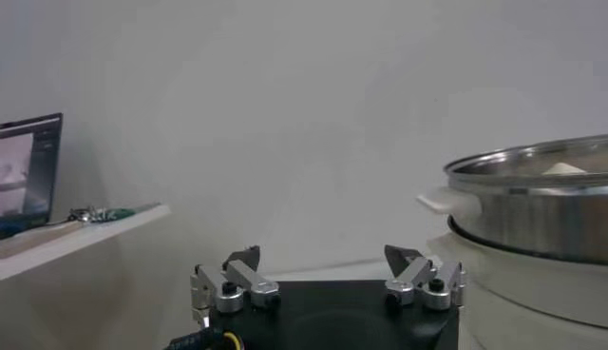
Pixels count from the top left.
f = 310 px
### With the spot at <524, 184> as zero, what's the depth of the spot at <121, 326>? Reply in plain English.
21.4 inches behind.

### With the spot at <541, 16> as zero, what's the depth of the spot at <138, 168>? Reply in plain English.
6.1 inches behind.

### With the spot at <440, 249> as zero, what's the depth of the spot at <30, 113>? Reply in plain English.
15.4 inches behind.

